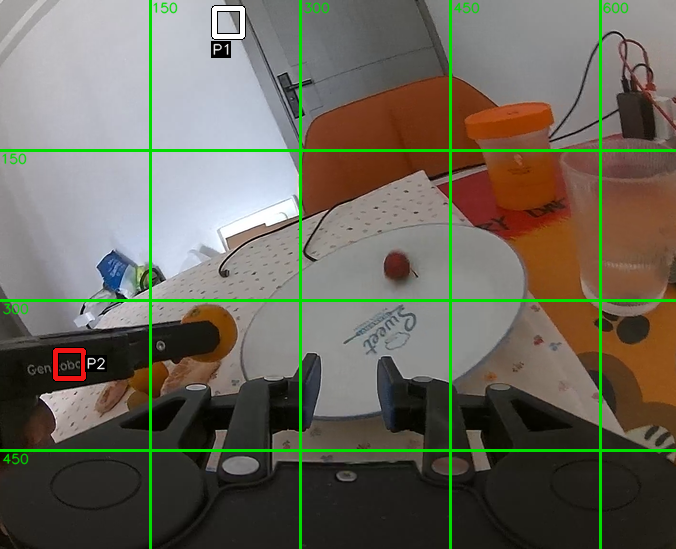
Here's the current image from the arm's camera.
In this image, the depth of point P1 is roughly 132.9 cm.
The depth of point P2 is 9.3 cm.
